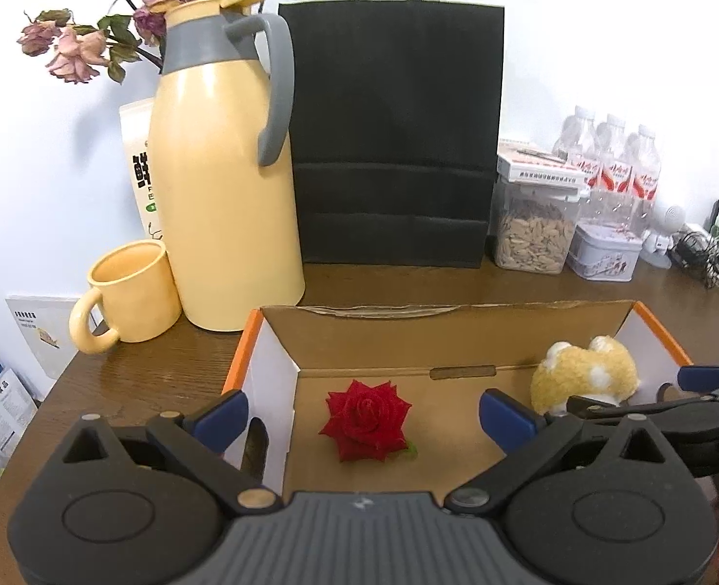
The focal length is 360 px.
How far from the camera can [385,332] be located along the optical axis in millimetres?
272

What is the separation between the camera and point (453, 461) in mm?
225

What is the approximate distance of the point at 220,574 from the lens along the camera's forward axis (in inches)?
1.48

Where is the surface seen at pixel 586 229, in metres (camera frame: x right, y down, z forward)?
(0.309, -0.088, 0.423)

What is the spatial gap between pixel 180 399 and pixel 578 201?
472 millimetres

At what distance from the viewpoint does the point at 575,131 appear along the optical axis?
16.89 inches

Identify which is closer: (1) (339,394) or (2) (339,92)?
(1) (339,394)

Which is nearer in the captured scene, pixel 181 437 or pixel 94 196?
pixel 181 437

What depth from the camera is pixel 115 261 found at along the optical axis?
345 millimetres

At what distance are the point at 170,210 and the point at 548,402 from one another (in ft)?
1.12

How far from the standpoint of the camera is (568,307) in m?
0.26

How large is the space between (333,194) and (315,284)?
4.27 inches

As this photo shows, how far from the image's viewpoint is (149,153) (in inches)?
10.62

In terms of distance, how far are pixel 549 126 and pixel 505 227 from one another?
7.85 inches

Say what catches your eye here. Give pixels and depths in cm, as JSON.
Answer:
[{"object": "cardboard box", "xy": [367, 328], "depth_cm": 26.9}]

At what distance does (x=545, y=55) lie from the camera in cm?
38.8

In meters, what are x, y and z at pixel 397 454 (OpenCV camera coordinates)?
(0.026, 0.111, 0.232)

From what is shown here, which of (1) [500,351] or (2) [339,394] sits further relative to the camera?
(1) [500,351]
